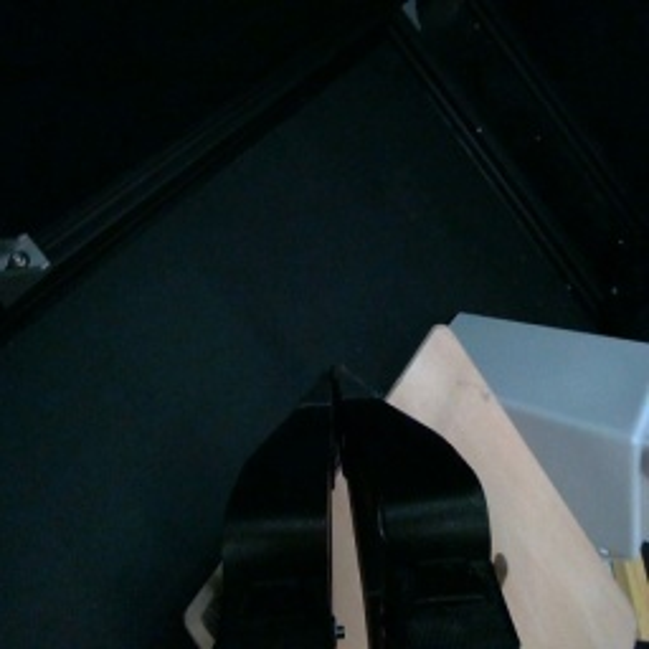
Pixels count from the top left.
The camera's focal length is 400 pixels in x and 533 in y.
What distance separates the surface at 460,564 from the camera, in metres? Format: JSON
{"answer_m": 0.071}
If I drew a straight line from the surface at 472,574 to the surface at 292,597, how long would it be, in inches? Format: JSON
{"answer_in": 1.3}
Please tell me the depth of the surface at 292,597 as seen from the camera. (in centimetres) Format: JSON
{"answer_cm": 7.0}
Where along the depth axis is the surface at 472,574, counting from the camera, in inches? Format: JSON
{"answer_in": 2.8}
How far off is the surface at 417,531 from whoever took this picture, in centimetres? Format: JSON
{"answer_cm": 7.1}
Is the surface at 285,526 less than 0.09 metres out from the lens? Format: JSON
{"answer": true}
